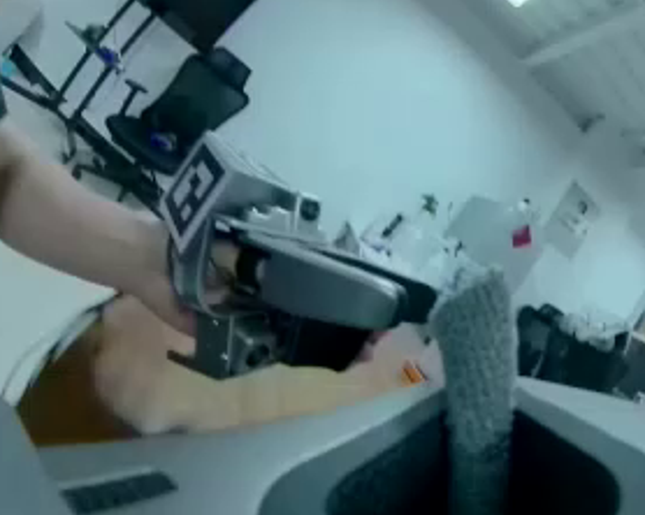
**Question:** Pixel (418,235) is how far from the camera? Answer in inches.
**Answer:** Approximately 76.5 inches

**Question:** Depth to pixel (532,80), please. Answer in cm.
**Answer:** Approximately 242.4 centimetres

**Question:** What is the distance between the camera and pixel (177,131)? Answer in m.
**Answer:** Approximately 2.490 metres

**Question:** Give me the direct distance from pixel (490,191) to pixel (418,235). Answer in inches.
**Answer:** Approximately 45.3 inches

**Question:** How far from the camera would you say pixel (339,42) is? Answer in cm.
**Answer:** Approximately 243.9 centimetres

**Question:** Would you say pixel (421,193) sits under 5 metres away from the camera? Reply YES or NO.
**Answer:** YES

